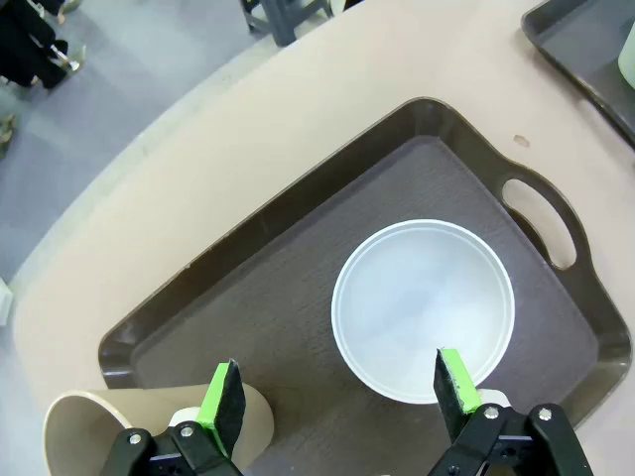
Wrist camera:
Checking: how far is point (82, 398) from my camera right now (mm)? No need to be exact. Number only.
131
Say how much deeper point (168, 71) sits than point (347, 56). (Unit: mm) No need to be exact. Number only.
1272
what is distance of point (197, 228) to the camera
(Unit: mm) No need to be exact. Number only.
319
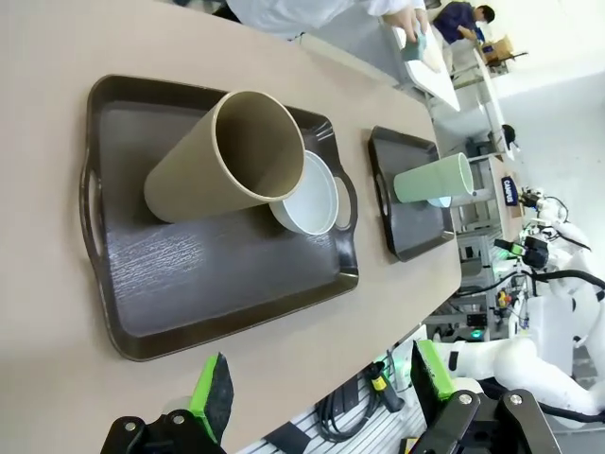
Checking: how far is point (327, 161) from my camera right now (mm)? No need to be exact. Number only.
553
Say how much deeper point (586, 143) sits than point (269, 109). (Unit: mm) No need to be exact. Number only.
2878
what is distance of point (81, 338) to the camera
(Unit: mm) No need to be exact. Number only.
262
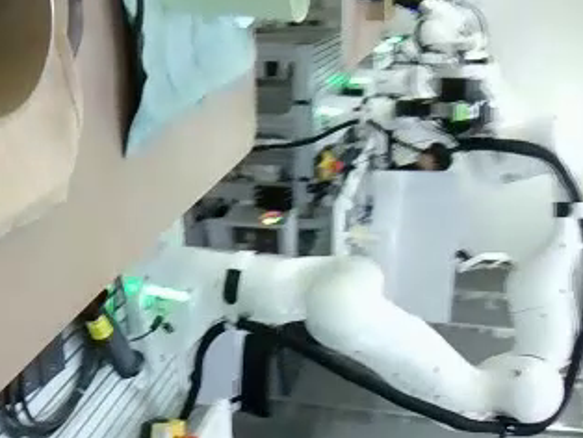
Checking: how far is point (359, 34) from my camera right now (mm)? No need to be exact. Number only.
2506
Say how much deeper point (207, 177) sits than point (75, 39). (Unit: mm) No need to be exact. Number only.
438
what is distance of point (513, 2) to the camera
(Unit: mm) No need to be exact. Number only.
4524
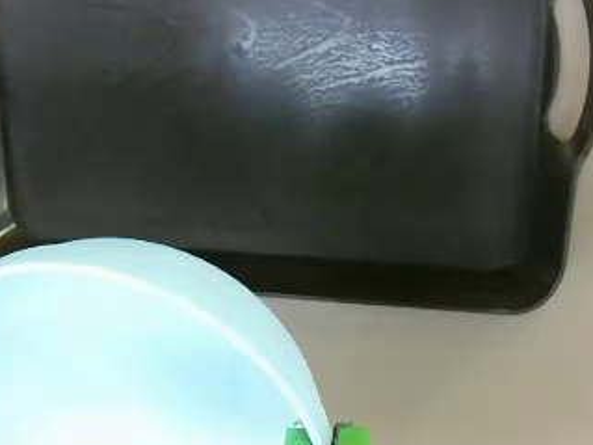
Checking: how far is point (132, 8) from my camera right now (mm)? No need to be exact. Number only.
398
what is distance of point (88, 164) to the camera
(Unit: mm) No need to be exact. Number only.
436
